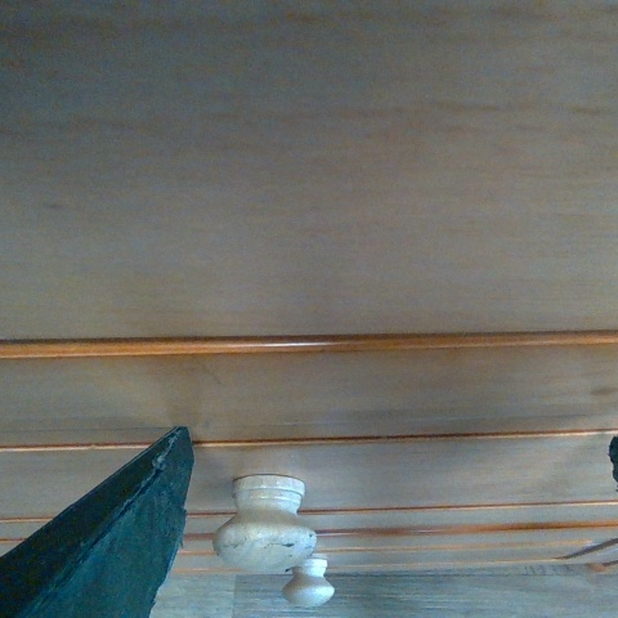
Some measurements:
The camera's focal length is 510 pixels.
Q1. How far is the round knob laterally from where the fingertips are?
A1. left: 2.7 cm

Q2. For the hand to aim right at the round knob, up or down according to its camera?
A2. down

